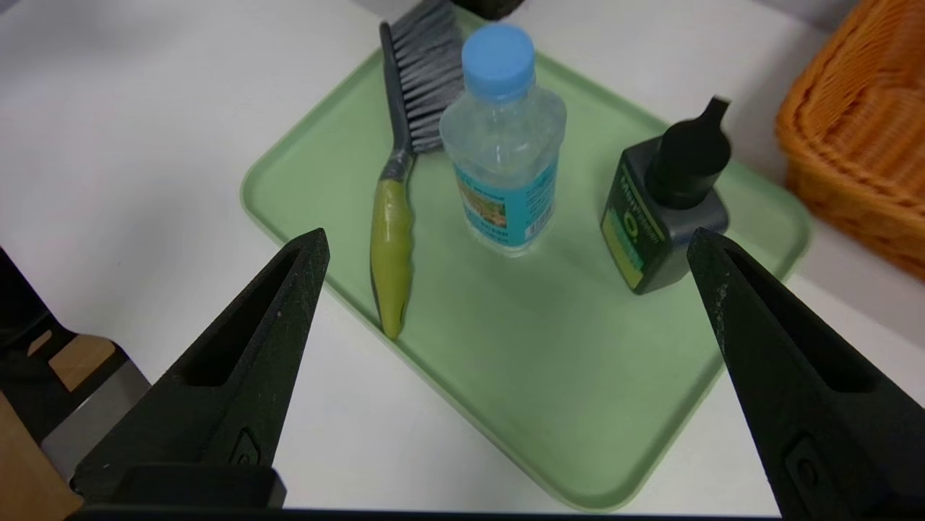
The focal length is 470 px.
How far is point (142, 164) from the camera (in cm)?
43.1
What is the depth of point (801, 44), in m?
0.395
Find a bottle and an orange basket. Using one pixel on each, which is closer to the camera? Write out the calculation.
Bottle: at (502, 124), depth ≈ 22.8 cm
Orange basket: at (853, 109), depth ≈ 35.5 cm
Comparison: 22.8 < 35.5
Closer to the camera: bottle
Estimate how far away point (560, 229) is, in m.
0.358
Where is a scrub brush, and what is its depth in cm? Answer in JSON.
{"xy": [422, 42], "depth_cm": 37.8}
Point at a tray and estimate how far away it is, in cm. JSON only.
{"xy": [576, 364], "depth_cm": 32.1}
